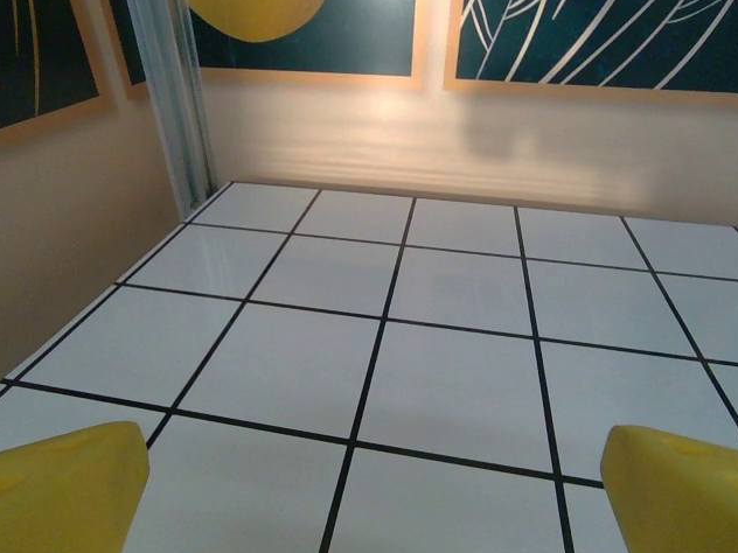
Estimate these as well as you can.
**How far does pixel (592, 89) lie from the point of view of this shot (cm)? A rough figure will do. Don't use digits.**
Forty-one centimetres.

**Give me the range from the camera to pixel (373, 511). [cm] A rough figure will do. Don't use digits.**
Twenty centimetres.

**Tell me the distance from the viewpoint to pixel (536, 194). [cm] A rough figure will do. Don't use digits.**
Forty-seven centimetres.

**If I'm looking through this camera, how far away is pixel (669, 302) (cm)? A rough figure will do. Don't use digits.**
Thirty-three centimetres.

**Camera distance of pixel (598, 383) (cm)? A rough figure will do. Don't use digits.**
Twenty-seven centimetres.

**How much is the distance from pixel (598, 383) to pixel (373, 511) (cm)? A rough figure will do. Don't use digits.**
Fifteen centimetres.

